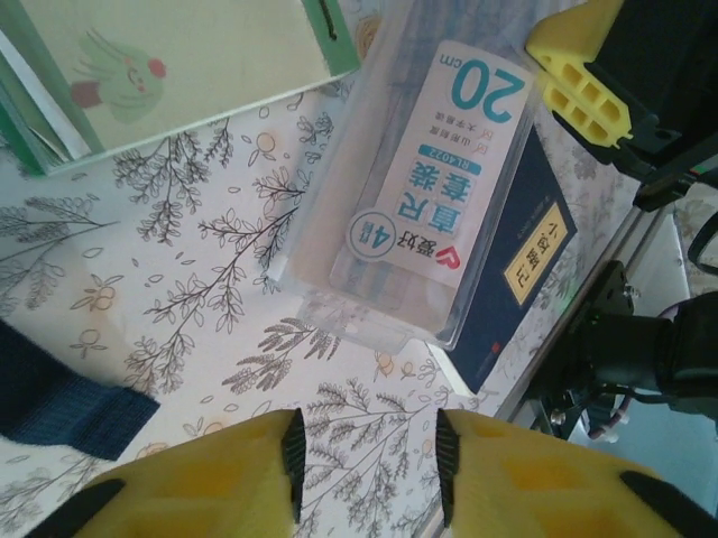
- How far in the gripper's pointing direction does the yellow label lie beyond the fingertips? Answer in a sentence.
- Along the gripper's pointing direction, the yellow label lies ahead of the fingertips by 21.3 cm.
- Right or left: which way to slide the gripper toward the yellow label? Answer in a sentence.
- The lateral correction needed for the yellow label is to the right.
